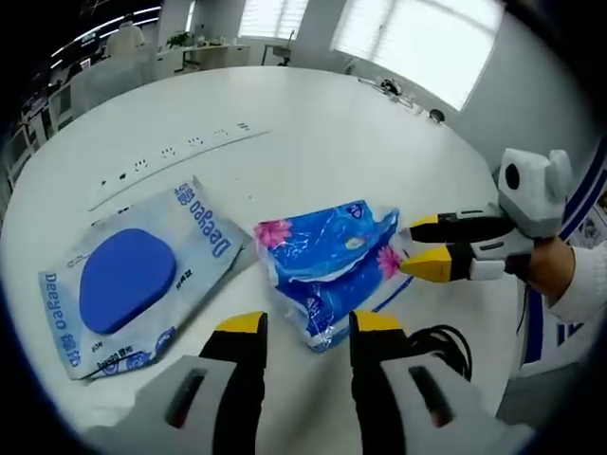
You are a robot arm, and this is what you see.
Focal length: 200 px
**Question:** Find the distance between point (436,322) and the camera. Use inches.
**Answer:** 6.3 inches.

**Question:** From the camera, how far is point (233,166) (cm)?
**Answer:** 21.8 centimetres.

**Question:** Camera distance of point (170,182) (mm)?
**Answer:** 179 millimetres.

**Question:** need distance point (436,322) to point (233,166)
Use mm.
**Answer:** 286 millimetres.

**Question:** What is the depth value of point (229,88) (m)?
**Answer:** 0.400 metres.

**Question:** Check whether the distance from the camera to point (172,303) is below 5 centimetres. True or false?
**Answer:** False.

